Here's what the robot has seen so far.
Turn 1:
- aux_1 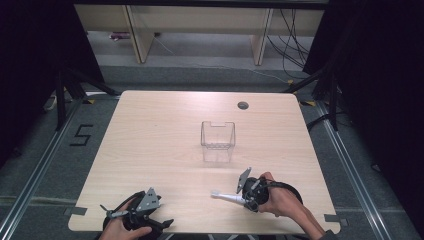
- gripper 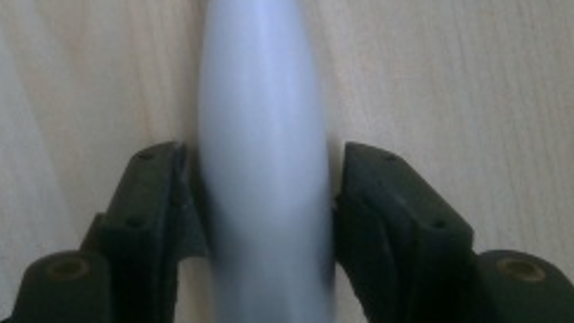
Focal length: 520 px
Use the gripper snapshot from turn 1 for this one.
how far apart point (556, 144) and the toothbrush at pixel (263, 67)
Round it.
The distance from point (556, 144) to the toothbrush at pixel (263, 67) is 0.08 m.
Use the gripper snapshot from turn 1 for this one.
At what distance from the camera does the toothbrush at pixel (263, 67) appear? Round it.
Seen from the camera, the toothbrush at pixel (263, 67) lies at a depth of 0.08 m.
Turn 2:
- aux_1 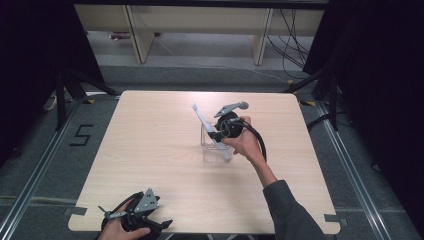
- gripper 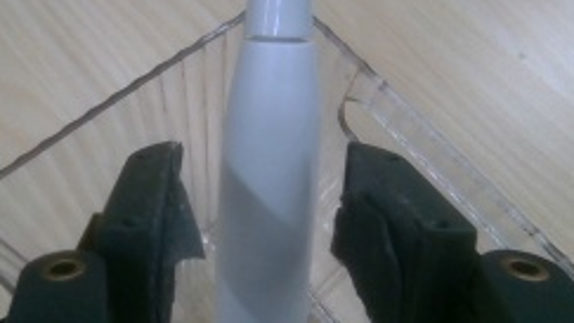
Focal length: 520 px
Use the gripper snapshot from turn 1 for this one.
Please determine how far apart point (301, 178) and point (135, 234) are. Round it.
Straight-line distance, point (301, 178) to point (135, 234): 0.03 m.
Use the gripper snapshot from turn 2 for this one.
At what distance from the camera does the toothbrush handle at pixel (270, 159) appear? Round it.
Measured from the camera, the toothbrush handle at pixel (270, 159) is 0.09 m away.
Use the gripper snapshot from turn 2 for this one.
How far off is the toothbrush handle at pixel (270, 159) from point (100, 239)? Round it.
A string stretched from point (100, 239) to the toothbrush handle at pixel (270, 159) would measure 0.03 m.
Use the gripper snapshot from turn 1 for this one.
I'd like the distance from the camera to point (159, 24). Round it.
The depth at point (159, 24) is 0.11 m.
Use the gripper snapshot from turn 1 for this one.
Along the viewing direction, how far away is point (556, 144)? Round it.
Relative to the camera, point (556, 144) sits at a depth of 0.13 m.
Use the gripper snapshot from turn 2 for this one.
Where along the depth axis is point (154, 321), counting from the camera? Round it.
Along the camera's viewing axis, point (154, 321) is 0.07 m out.
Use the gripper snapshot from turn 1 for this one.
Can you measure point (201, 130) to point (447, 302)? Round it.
Measured in 3D, the distance from point (201, 130) to point (447, 302) is 0.05 m.
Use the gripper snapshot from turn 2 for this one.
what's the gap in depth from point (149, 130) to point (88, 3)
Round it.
The depth gap between point (149, 130) and the farther point (88, 3) is 0.13 m.
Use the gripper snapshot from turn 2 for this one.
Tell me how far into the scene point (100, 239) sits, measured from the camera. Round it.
Point (100, 239) lies at roughly 0.07 m from the camera.
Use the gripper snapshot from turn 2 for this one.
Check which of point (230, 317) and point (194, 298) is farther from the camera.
Of point (230, 317) and point (194, 298), the camera is farther from point (194, 298).
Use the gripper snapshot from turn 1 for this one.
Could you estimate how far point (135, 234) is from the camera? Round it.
Point (135, 234) appears at a camera distance of 0.07 m.
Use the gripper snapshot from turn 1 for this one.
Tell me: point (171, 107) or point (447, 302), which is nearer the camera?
Of the two, point (171, 107) and point (447, 302), the one nearest the camera is point (447, 302).
